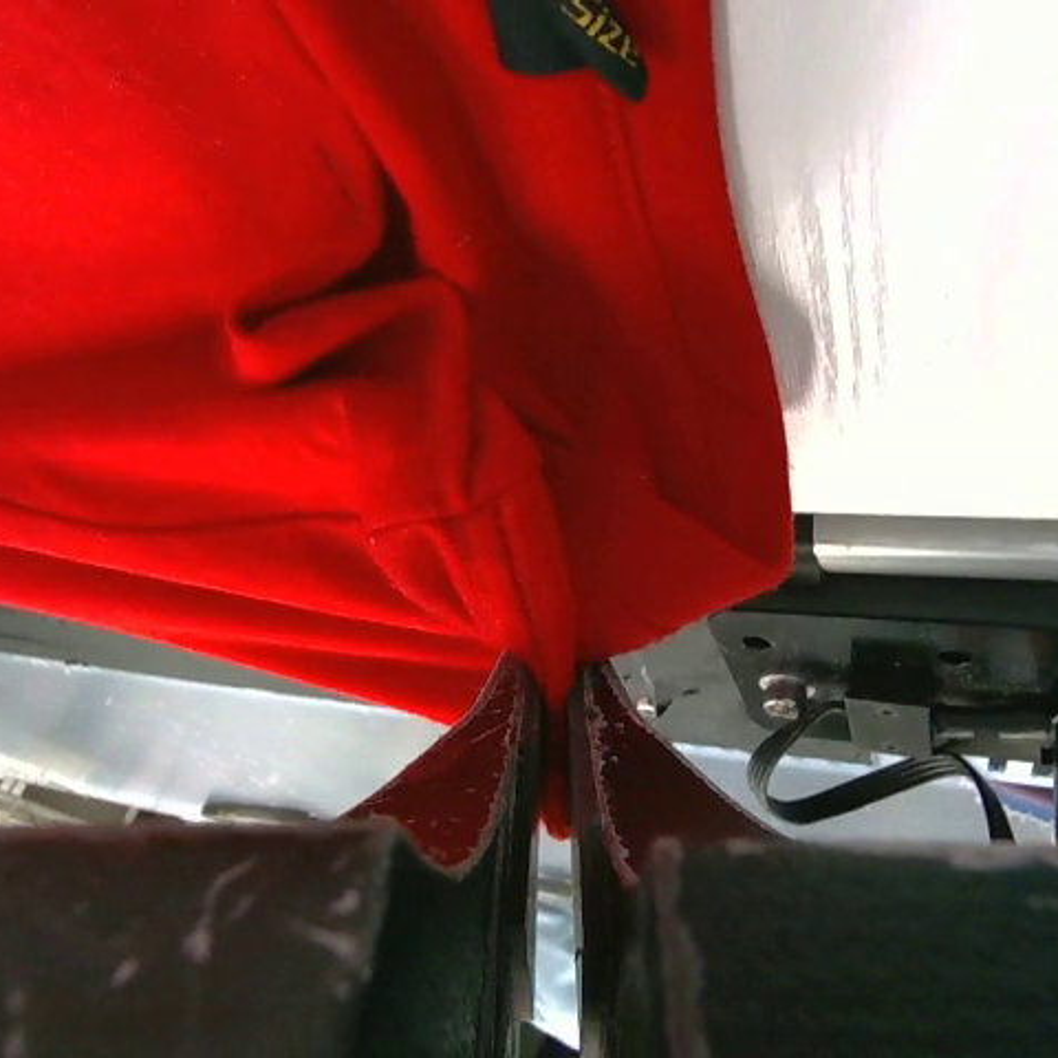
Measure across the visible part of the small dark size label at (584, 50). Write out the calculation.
Real size ≈ 1.6 cm
Edge pixels: (499, 50), (638, 50)
Size in pixels = 638 − 499 = 139 px
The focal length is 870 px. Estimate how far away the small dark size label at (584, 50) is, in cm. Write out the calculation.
Distance = focal length × real size ÷ size in pixels = 870 × 1.6 ÷ 139 = 10.0 cm
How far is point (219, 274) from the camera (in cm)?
13.4
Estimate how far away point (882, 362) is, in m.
0.13
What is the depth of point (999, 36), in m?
0.09
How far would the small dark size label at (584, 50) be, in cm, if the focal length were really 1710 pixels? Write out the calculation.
Distance = focal length × real size ÷ size in pixels = 1710 × 1.6 ÷ 139 = 19.7 cm
